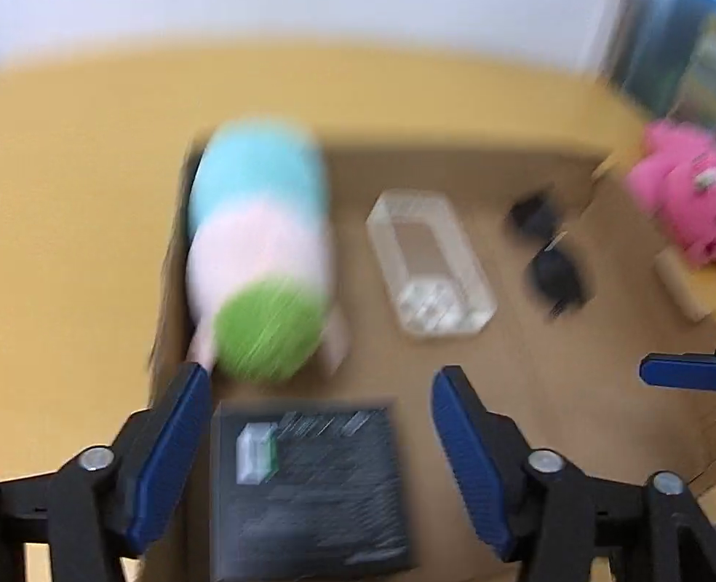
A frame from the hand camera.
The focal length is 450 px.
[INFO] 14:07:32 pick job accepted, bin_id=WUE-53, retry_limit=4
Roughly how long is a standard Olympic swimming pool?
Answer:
50 metres
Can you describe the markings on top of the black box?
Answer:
It has blurry pale printing and a small white-and-green patch near one corner.
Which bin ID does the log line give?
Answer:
WUE-53
quick q: the plush toy near (260, 257) farther from cam than the spot at pixel (467, 29)?
Answer:
No
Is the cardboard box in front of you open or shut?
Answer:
Open
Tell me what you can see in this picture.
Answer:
A blurry view of a cardboard box on a yellowish table, holding a multicoloured plush toy, a clear plastic container, dark sunglasses and a black box, with a pink toy off to the right.
